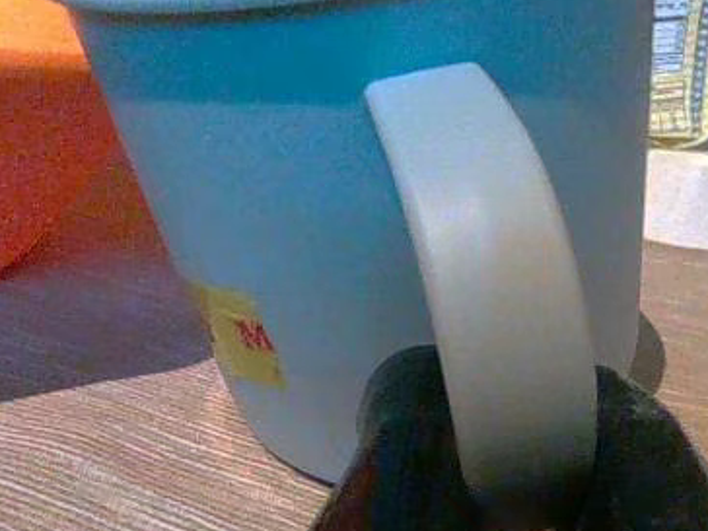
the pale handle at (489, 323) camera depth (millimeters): 64
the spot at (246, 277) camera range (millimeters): 110
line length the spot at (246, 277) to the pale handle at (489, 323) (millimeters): 52
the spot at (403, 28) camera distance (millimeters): 80
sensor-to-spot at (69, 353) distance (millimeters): 164
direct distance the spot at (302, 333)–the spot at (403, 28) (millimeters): 47
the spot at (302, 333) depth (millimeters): 111
